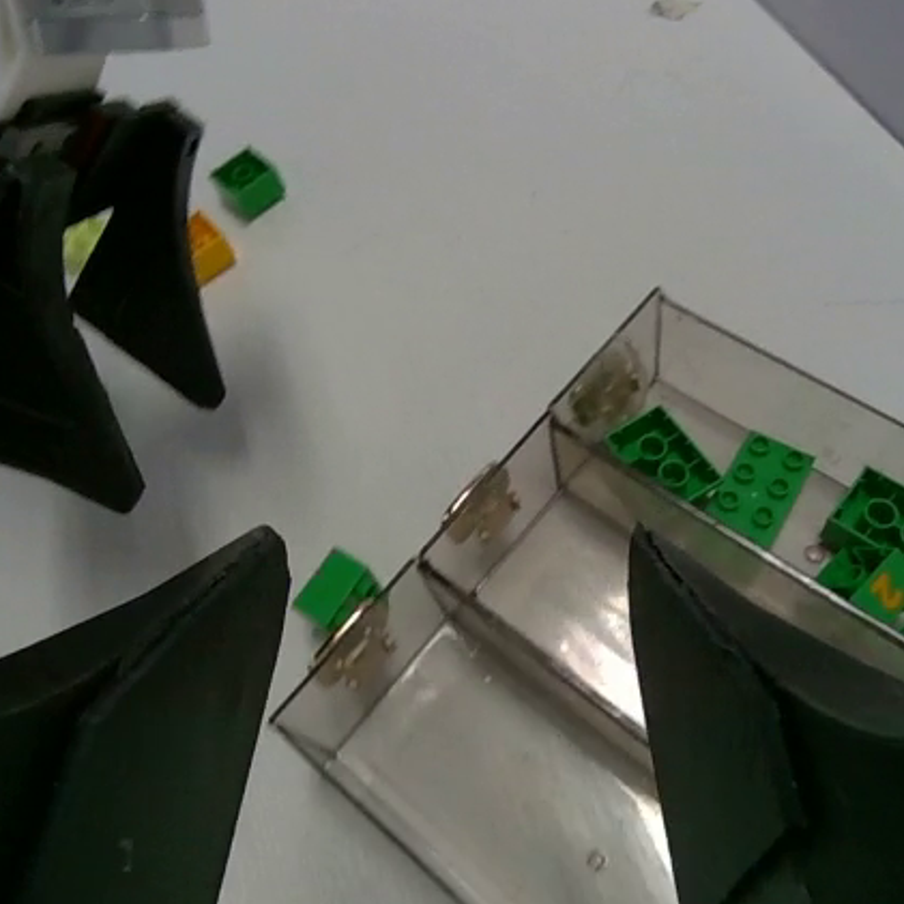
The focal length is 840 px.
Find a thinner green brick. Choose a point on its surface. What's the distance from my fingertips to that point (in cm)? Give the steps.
Where the fingertips would meet: pixel (456, 548), depth ≈ 14.9 cm
Thinner green brick: pixel (342, 582), depth ≈ 35.6 cm
Ahead = object depth − fingertip depth = 35.6 − 14.9 = 20.7 cm
Right of the fingertips ≈ -5.7 cm
Down from the fingertips ≈ 3.8 cm
Total distance = √(ahead² + right² + down²) = √(20.7² + (-5.7)² + 3.8²) = 21.8 cm
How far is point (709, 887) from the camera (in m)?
0.097
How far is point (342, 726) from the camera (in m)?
0.343
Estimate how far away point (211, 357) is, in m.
0.367
